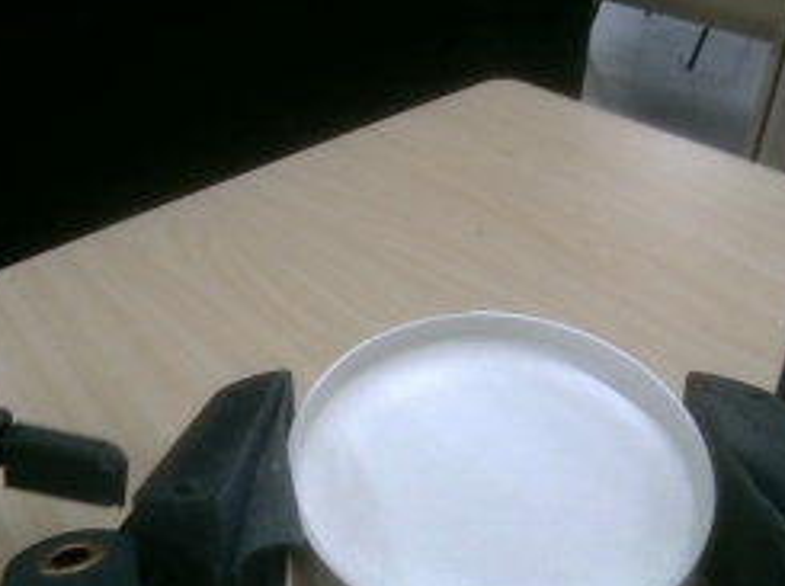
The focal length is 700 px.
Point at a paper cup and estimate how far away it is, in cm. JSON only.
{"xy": [501, 462], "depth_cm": 8.6}
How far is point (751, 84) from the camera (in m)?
2.246
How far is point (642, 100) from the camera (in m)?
2.206
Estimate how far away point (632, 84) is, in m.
2.293
